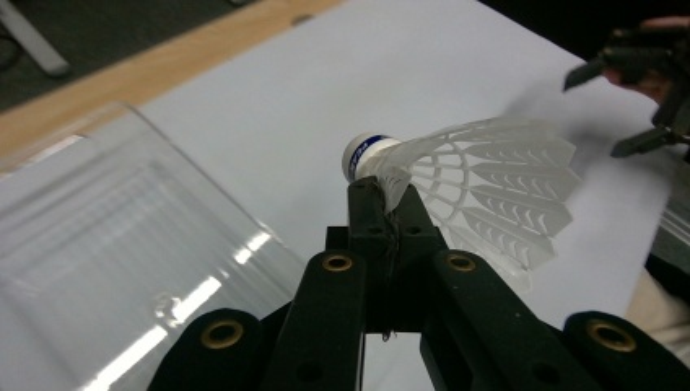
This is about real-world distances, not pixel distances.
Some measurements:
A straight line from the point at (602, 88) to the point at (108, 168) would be 64.0cm long.
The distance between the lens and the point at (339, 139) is 38.8cm.
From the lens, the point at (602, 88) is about 50.8cm away.
